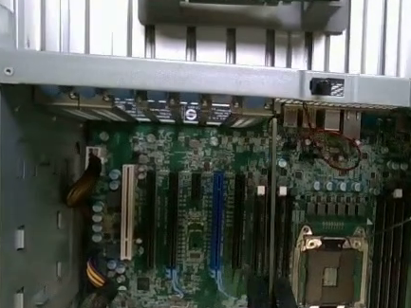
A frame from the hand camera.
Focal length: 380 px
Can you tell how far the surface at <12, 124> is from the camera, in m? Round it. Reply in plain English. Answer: Along the camera's viewing axis, the surface at <12, 124> is 0.22 m out.
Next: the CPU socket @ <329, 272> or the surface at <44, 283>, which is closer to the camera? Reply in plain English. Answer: Weighing the CPU socket @ <329, 272> against the surface at <44, 283> for camera distance, the nearer is the surface at <44, 283>.
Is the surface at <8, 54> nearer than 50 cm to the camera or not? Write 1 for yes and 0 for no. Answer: 1
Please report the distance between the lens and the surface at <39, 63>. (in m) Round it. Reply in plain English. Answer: The surface at <39, 63> sits 0.20 m from the camera.
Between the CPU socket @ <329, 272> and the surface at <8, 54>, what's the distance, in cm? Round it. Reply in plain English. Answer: distance from the CPU socket @ <329, 272> to the surface at <8, 54> is roughly 32 cm
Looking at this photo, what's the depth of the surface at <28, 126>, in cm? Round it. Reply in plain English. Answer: From where the picture was taken, the surface at <28, 126> is about 24 cm away.
